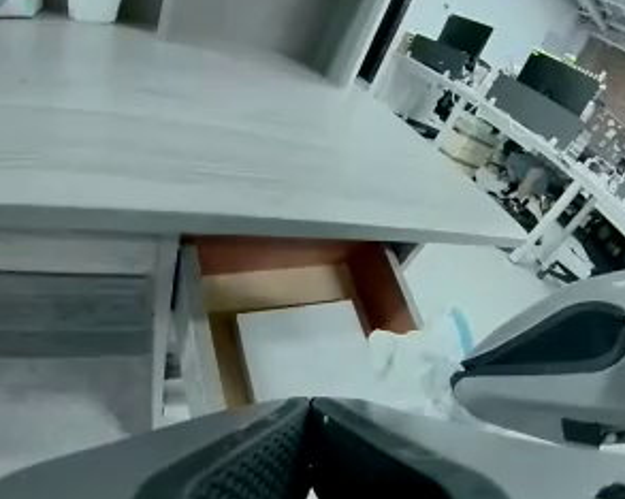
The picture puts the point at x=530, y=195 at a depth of 245 centimeters.
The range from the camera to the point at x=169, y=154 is 15 centimeters.
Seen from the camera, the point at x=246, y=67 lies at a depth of 33 centimeters.
